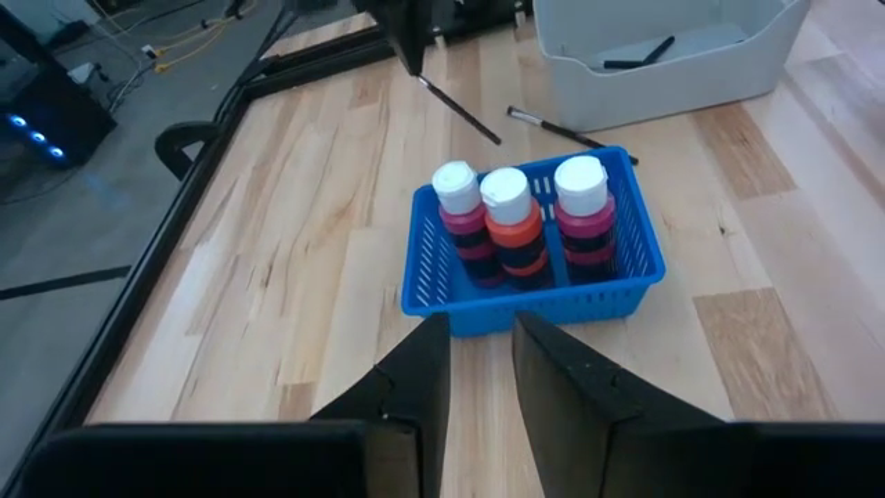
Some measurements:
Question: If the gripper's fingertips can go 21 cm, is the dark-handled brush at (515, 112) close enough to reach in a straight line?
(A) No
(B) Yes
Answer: A

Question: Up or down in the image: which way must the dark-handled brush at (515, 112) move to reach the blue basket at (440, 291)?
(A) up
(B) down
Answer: B

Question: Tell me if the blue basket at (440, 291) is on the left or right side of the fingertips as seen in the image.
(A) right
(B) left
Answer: B

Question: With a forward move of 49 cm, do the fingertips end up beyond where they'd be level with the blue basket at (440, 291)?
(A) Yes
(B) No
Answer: A

